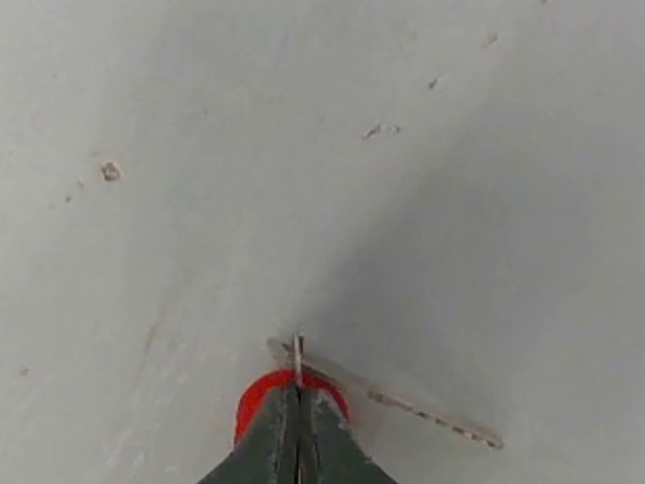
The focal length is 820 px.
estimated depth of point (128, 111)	18.0 cm
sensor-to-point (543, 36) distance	18.0 cm
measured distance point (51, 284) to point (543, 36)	11.9 cm
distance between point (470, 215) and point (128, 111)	7.7 cm
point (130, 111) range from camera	18.0 cm
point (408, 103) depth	17.9 cm
